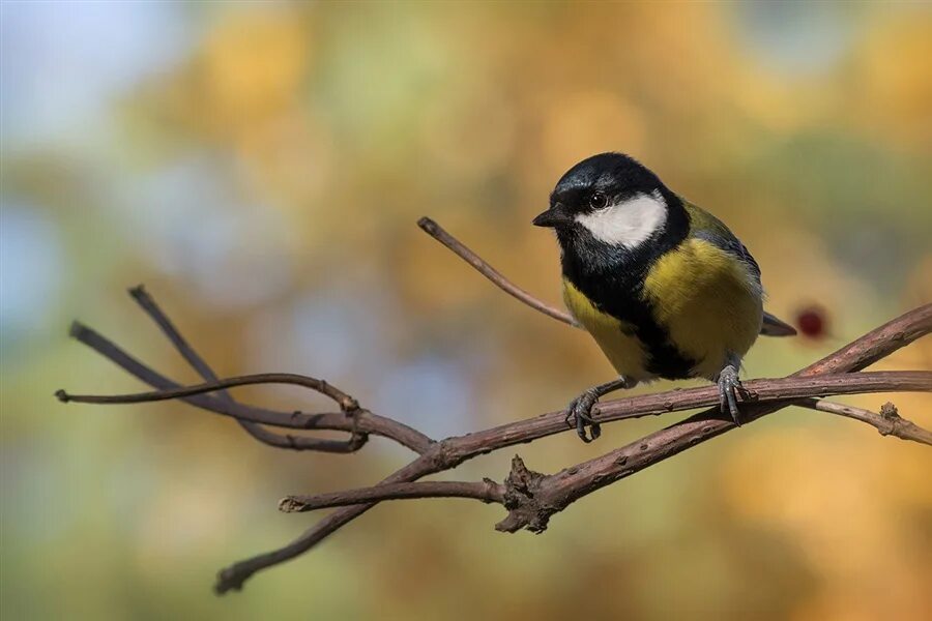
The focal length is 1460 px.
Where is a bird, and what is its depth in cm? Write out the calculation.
Pixel: (653, 283)
Endpoints: (577, 165), (740, 421)
Size in the image = √((740 - 577)² + (421 - 165)²) = 303 px
Physical size ≈ 7.2 cm
Distance = focal length · physical size / size in the image = 1460 · 7.2 / 303 = 34.7 cm
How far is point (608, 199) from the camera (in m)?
0.347
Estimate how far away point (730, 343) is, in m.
0.349
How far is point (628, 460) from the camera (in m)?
0.253
